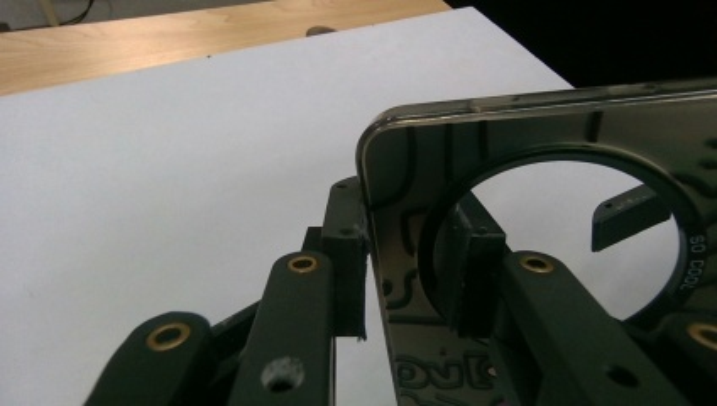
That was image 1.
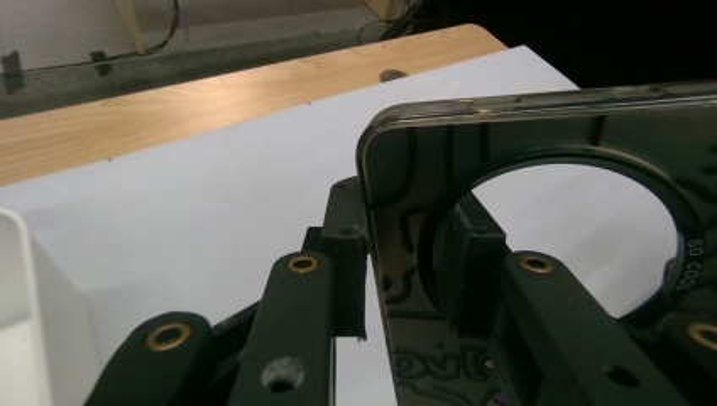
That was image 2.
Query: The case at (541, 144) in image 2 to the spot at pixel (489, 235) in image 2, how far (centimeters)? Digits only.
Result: 2.4
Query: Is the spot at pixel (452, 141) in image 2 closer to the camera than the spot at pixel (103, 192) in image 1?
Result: Yes.
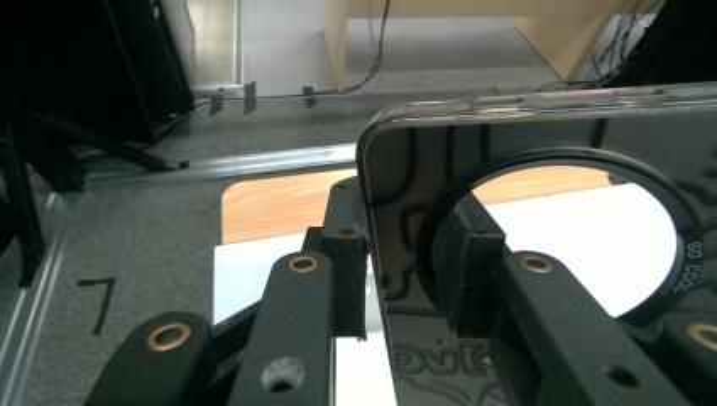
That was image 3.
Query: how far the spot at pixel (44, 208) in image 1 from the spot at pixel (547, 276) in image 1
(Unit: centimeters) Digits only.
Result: 26.8
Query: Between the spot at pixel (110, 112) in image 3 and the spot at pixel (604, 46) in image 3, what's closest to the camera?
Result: spot at pixel (110, 112) in image 3
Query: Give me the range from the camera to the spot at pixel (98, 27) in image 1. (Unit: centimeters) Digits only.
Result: 34.5
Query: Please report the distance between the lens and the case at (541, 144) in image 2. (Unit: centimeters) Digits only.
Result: 7.9
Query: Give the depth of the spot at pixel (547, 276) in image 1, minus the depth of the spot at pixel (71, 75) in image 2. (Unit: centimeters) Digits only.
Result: -122.8
